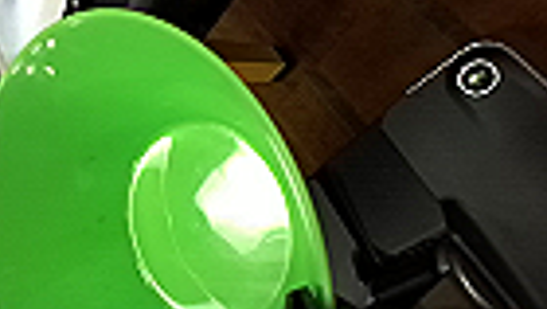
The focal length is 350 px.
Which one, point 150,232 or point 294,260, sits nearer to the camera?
point 294,260

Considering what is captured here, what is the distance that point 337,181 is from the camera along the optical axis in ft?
2.583

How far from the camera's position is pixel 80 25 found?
0.477ft

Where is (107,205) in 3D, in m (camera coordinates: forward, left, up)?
(0.190, 0.091, -0.028)

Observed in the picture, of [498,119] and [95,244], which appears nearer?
[95,244]

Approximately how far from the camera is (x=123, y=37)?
142 mm

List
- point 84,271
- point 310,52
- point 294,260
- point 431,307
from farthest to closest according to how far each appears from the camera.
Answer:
point 310,52 → point 431,307 → point 84,271 → point 294,260

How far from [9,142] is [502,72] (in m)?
0.605

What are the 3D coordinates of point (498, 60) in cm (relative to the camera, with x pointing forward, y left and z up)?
(53.7, -33.2, 14.0)

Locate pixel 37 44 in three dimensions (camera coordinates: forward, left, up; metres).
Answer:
(0.153, 0.106, 0.049)

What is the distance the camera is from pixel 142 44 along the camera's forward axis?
0.142 metres

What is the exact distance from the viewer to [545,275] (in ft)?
1.749

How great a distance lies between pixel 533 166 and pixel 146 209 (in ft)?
1.815

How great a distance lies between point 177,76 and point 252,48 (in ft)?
2.957

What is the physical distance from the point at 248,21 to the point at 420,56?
564 millimetres

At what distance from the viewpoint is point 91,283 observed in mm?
179

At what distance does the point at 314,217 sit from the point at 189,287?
4.05 inches

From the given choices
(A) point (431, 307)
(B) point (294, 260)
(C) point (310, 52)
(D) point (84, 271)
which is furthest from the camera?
(C) point (310, 52)

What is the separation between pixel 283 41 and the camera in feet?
3.589

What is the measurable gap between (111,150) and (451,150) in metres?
0.554

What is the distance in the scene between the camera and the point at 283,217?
0.163m

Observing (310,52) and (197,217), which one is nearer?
(197,217)

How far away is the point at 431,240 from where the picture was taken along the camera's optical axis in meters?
0.657
